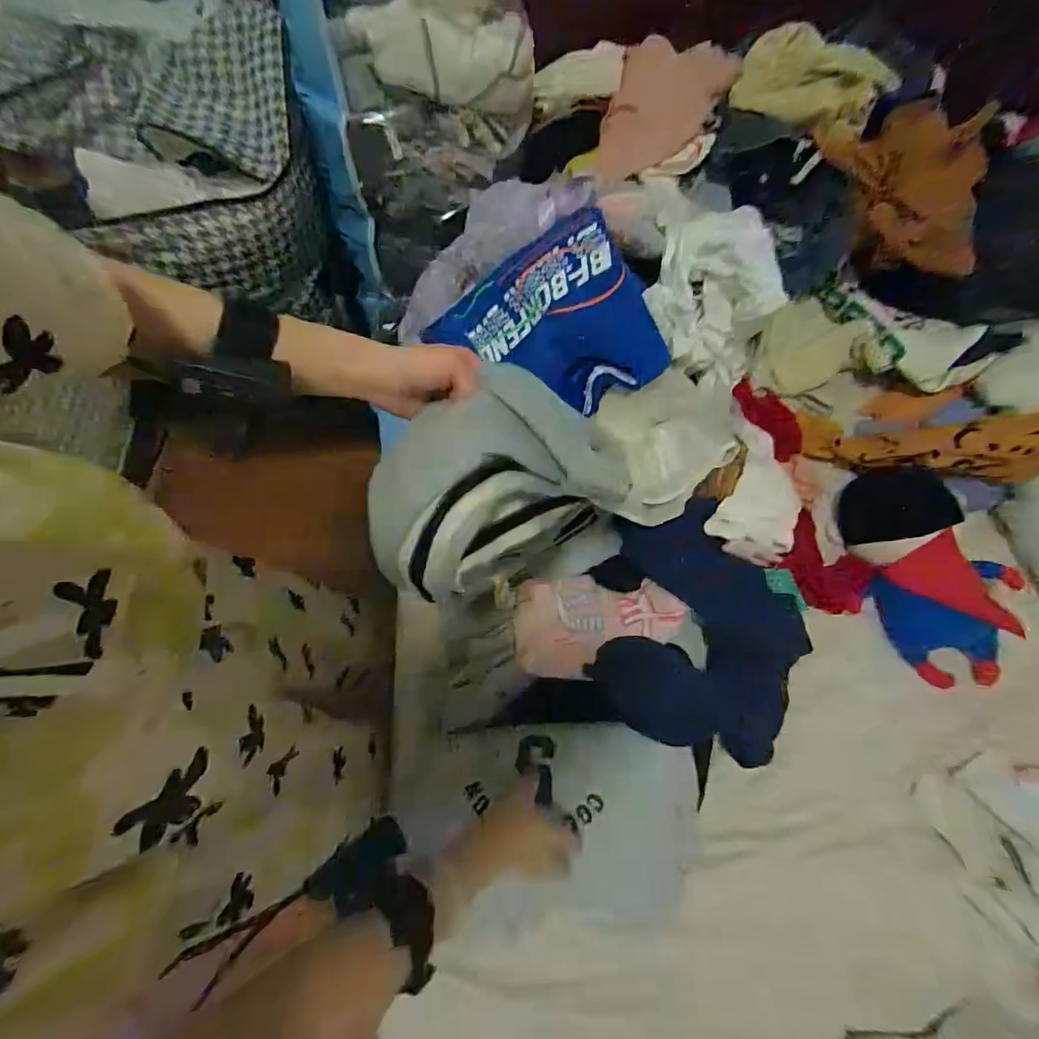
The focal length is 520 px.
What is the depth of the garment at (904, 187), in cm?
82.8
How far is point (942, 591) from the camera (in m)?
0.701
